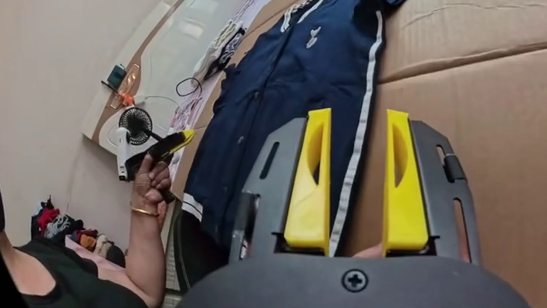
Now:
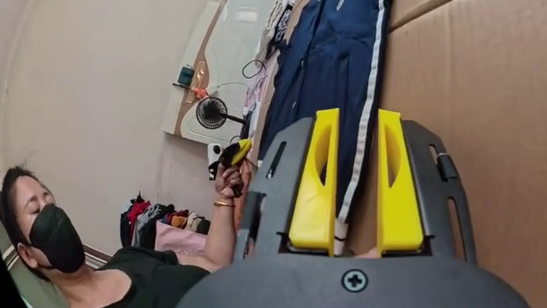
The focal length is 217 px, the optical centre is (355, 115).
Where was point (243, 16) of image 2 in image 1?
[188, 29]
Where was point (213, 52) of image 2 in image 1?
[149, 59]
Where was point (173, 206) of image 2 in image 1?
[82, 223]
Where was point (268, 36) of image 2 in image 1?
[212, 56]
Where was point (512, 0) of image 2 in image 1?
[513, 79]
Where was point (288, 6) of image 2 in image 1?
[241, 30]
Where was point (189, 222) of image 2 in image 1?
[98, 245]
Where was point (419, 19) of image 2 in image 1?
[415, 79]
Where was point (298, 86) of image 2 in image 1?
[248, 120]
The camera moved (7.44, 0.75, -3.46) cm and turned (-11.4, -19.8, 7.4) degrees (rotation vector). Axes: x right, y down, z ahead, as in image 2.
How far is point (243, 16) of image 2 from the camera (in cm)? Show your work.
Same point in image 1: (188, 29)
Lens distortion: too large to triangulate
Depth by eye: about 175.6 cm
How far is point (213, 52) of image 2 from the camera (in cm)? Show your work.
Same point in image 1: (149, 59)
Lens distortion: too large to triangulate
Depth by eye: about 161.4 cm
